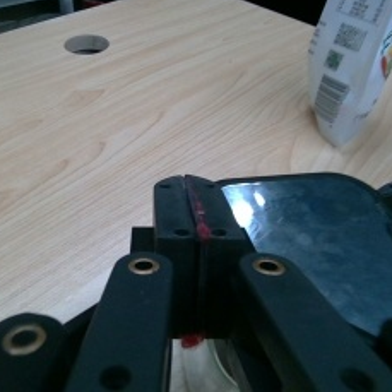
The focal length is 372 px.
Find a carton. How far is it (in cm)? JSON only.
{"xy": [361, 54], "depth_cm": 26.1}
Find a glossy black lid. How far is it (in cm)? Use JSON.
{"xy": [333, 238], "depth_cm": 10.0}
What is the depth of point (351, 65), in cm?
26.8
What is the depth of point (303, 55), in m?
0.41
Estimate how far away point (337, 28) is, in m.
0.27
